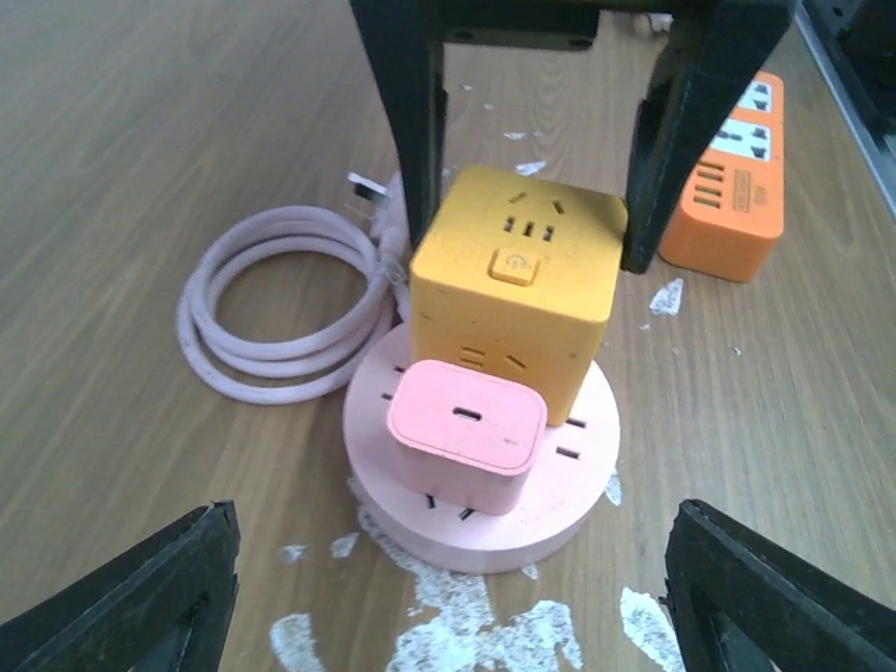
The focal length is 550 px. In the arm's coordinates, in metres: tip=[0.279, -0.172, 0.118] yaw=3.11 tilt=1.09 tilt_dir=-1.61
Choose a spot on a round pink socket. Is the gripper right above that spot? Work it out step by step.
Round pink socket: pixel (462, 539)
Going straight down, the gripper lands at: (448, 639)
Error right in the image: about 0.004 m
Error up in the image: about 0.024 m
Image right, in the arm's axes = (cos(yaw), sin(yaw)) = (cos(3.11), sin(3.11)) = (-1.000, 0.032)
Image up, in the arm's axes = (-sin(yaw), cos(yaw)) = (-0.032, -1.000)
Move = error right * image right + error up * image up = 0.004 * (-1.000, 0.032) + 0.024 * (-0.032, -1.000) = (-0.005, -0.024) m
Goal = tip + move = (0.279, -0.172) + (-0.005, -0.024) = (0.274, -0.196) m
Length of the move = sqrt((-0.005)^2 + (-0.024)^2) = 0.025 m
Lined up (within 0.02 m)? 0.025 >= 0.02, so no
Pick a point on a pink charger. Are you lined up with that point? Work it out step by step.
Pink charger: pixel (465, 427)
Going straight down, the gripper lands at: (448, 639)
Error right in the image: about 0.005 m
Error up in the image: about 0.040 m
Image right, in the arm's axes = (cos(yaw), sin(yaw)) = (cos(3.11), sin(3.11)) = (-1.000, 0.032)
Image up, in the arm's axes = (-sin(yaw), cos(yaw)) = (-0.032, -1.000)
Move = error right * image right + error up * image up = 0.005 * (-1.000, 0.032) + 0.040 * (-0.032, -1.000) = (-0.006, -0.040) m
Goal = tip + move = (0.279, -0.172) + (-0.006, -0.040) = (0.273, -0.212) m
Length of the move = sqrt((-0.006)^2 + (-0.040)^2) = 0.040 m
Lined up (within 0.02 m)? 0.040 >= 0.02, so no
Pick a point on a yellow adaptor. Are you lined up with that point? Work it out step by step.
Yellow adaptor: pixel (514, 265)
Going straight down, the gripper lands at: (448, 639)
Error right in the image: about 0.019 m
Error up in the image: about 0.082 m
Image right, in the arm's axes = (cos(yaw), sin(yaw)) = (cos(3.11), sin(3.11)) = (-1.000, 0.032)
Image up, in the arm's axes = (-sin(yaw), cos(yaw)) = (-0.032, -1.000)
Move = error right * image right + error up * image up = 0.019 * (-1.000, 0.032) + 0.082 * (-0.032, -1.000) = (-0.022, -0.081) m
Goal = tip + move = (0.279, -0.172) + (-0.022, -0.081) = (0.257, -0.253) m
Length of the move = sqrt((-0.022)^2 + (-0.081)^2) = 0.084 m
Lined up (within 0.02 m)? 0.084 >= 0.02, so no
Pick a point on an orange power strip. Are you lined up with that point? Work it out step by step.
Orange power strip: pixel (725, 227)
Going straight down, the gripper lands at: (448, 639)
Error right in the image: about 0.133 m
Error up in the image: about 0.167 m
Image right, in the arm's axes = (cos(yaw), sin(yaw)) = (cos(3.11), sin(3.11)) = (-1.000, 0.032)
Image up, in the arm's axes = (-sin(yaw), cos(yaw)) = (-0.032, -1.000)
Move = error right * image right + error up * image up = 0.133 * (-1.000, 0.032) + 0.167 * (-0.032, -1.000) = (-0.138, -0.163) m
Goal = tip + move = (0.279, -0.172) + (-0.138, -0.163) = (0.141, -0.335) m
Length of the move = sqrt((-0.138)^2 + (-0.163)^2) = 0.214 m
Lined up (within 0.02 m)? 0.214 >= 0.02, so no
